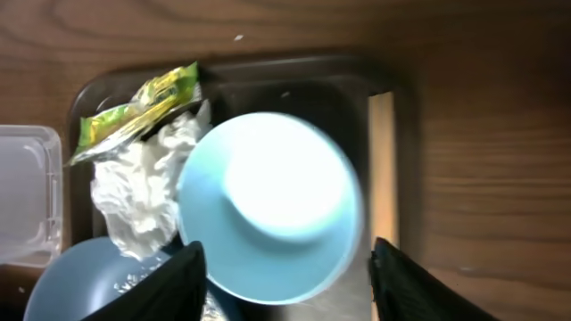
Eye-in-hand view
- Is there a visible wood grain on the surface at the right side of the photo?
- Yes, the brown surface on the right shows wood grain.
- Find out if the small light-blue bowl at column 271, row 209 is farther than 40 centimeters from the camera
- no
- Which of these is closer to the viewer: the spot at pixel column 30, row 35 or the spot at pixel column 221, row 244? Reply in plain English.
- The spot at pixel column 221, row 244, by the look of it.
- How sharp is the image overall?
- It is rather soft and blurry, with little fine detail.
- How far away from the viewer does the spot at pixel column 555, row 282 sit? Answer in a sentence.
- The camera is 18.4 centimeters from the spot at pixel column 555, row 282.
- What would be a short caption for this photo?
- Gripper above a cluttered dark tray
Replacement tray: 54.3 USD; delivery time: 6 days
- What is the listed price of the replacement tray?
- 54.3 USD
